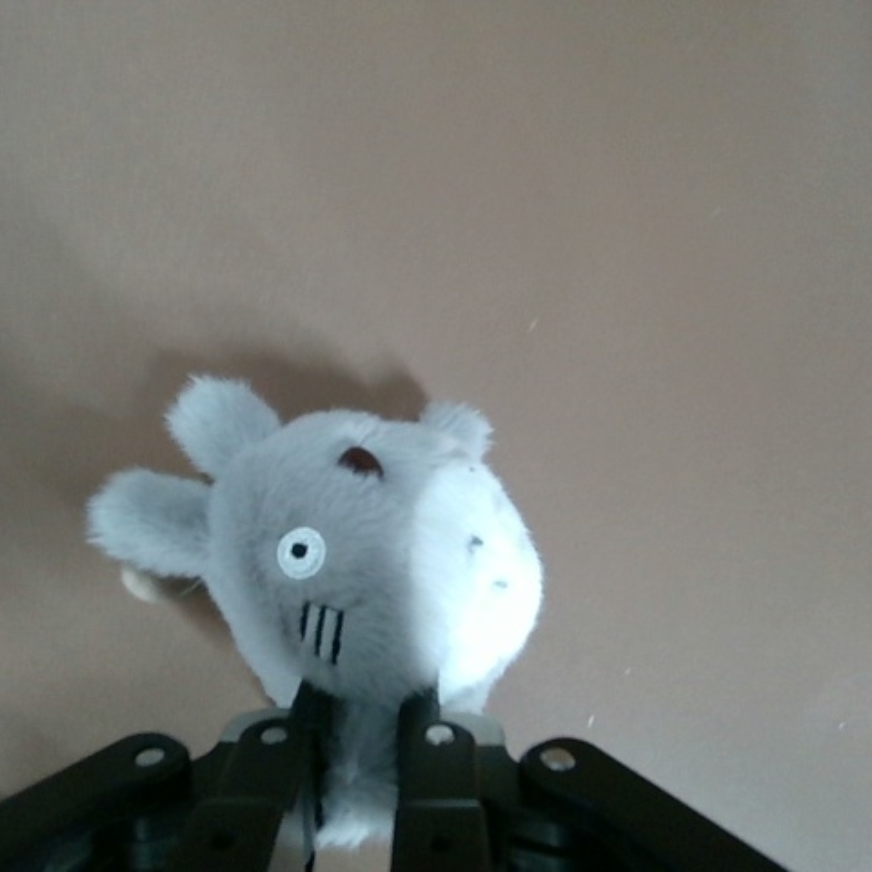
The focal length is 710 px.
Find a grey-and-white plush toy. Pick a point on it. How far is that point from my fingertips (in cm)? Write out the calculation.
Where the fingertips would meet: at (373, 710), depth ≈ 16.4 cm
Grey-and-white plush toy: at (360, 582), depth ≈ 12.6 cm
Ahead = object depth - fingertip depth = 12.6 - 16.4 = -3.8 cm
Right of the fingertips ≈ 0.0 cm
Down from the fingertips ≈ -3.7 cm
Straight-line distance = √(ahead² + right² + down²) = √((-3.8)² + 0.0² + (-3.7)²) = 5.3 cm
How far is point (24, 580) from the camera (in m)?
0.175
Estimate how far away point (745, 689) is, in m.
0.314
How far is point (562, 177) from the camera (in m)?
0.215
